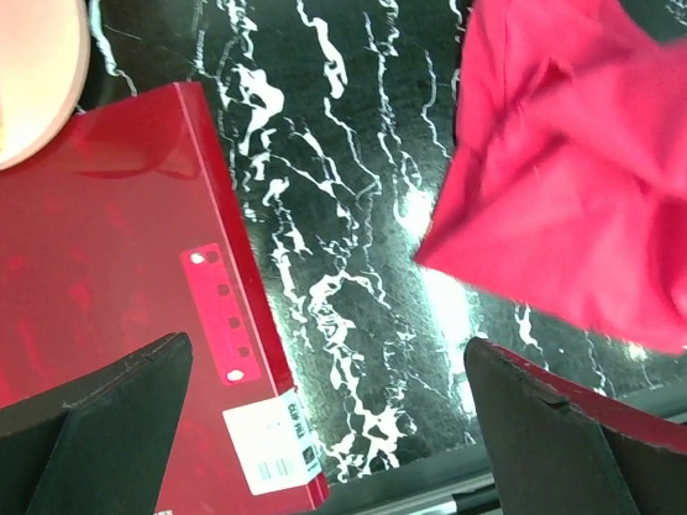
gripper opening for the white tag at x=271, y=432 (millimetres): 55
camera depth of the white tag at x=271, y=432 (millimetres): 348
